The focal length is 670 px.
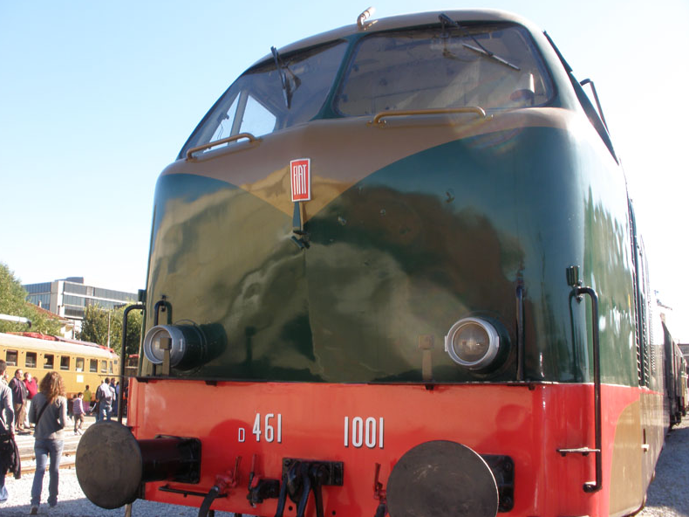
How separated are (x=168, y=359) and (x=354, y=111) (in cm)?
189

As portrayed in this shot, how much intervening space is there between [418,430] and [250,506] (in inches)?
41.3

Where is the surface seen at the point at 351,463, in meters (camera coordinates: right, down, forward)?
(0.03, 1.02, 3.36)

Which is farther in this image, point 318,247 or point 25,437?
point 25,437

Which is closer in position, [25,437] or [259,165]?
[259,165]

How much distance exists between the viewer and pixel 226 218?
13.5 feet

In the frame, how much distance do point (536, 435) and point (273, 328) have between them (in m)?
1.56

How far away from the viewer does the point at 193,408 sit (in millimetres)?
3957

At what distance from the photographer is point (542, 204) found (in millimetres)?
3349

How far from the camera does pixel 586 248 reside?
3447mm

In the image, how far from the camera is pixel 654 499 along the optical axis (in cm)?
874

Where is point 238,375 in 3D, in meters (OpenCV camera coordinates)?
(-0.62, 0.68, 3.93)

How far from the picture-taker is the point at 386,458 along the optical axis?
328 cm

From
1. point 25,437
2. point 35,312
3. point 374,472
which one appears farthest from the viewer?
point 35,312

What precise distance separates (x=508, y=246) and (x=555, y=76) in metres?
1.22

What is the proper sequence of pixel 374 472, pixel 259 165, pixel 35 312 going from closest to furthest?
1. pixel 374 472
2. pixel 259 165
3. pixel 35 312

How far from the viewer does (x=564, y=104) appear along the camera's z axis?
377 centimetres

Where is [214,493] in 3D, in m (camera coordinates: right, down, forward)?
(-0.69, 1.25, 3.58)

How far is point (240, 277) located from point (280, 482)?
120 centimetres

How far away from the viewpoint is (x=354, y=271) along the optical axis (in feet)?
11.9

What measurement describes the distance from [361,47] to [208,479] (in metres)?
2.82

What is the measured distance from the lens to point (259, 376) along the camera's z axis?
384 cm

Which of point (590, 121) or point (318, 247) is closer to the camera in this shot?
point (318, 247)
